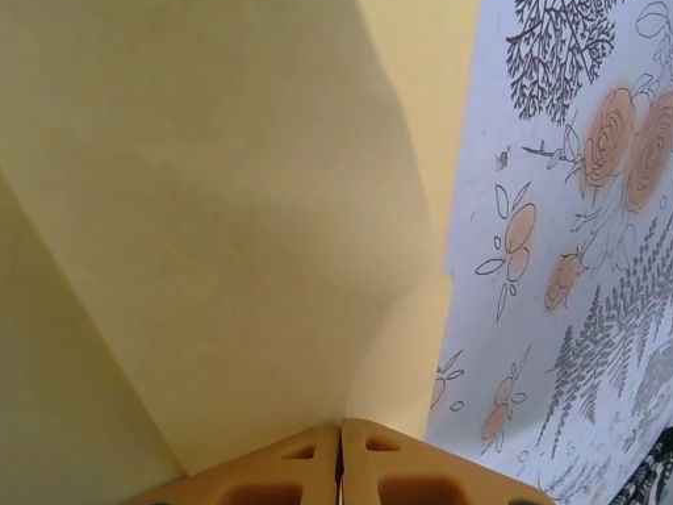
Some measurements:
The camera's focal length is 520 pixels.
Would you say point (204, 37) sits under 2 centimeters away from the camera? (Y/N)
N
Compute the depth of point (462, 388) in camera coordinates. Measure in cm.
12.5 centimeters
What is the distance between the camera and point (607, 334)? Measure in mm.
201 millimeters
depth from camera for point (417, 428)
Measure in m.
0.115 meters
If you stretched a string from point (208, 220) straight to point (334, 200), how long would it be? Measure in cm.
2.0 centimeters
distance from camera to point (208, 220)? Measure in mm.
61 millimeters
